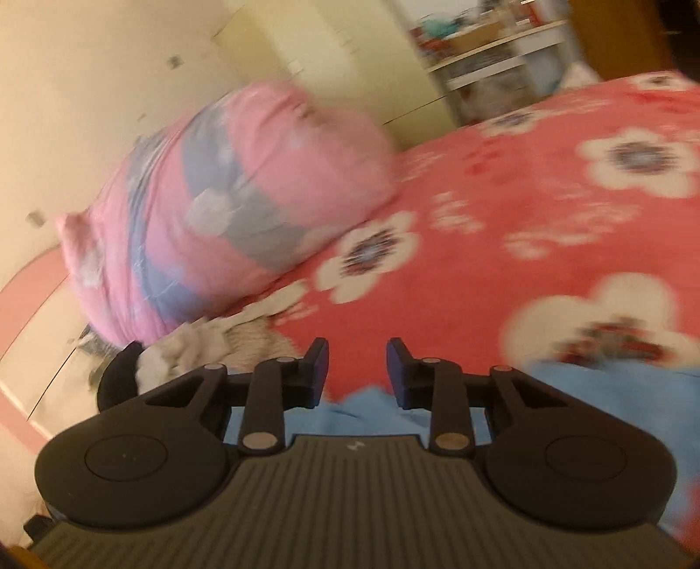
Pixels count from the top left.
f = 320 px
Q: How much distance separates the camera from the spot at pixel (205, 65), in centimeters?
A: About 160.1 cm.
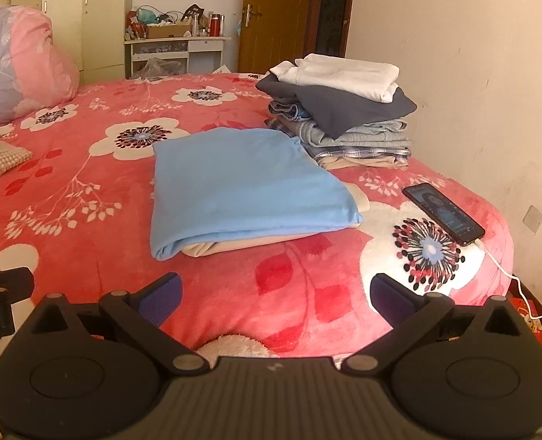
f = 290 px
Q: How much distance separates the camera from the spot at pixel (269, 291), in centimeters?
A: About 29.8 cm.
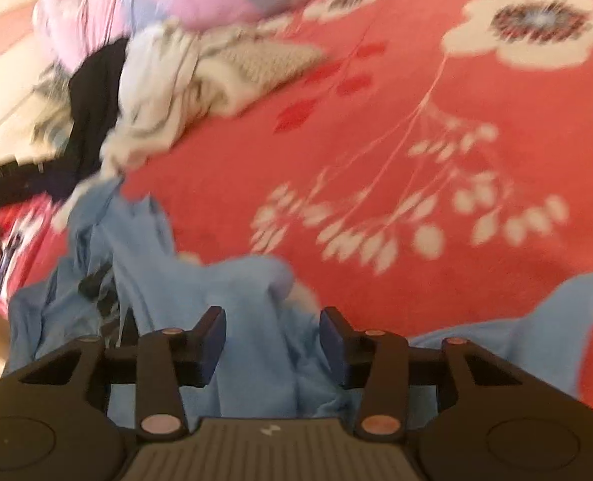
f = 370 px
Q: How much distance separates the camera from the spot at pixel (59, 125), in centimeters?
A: About 88.7 cm.
